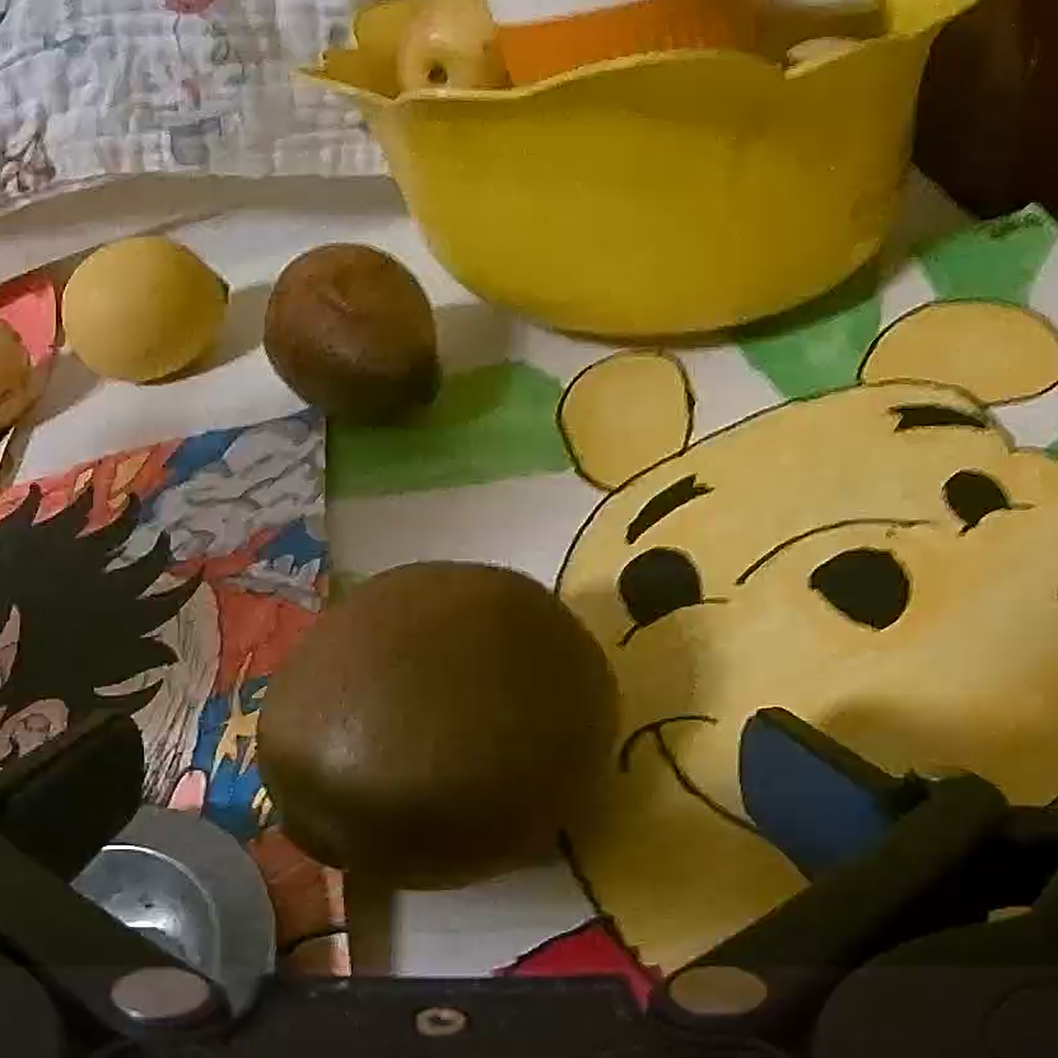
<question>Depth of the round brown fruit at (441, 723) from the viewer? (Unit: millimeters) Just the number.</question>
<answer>148</answer>
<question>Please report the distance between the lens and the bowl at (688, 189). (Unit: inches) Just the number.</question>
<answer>9.2</answer>
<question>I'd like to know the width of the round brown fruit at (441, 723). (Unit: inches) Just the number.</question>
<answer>2.2</answer>
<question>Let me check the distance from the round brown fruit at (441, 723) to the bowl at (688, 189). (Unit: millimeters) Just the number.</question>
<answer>156</answer>
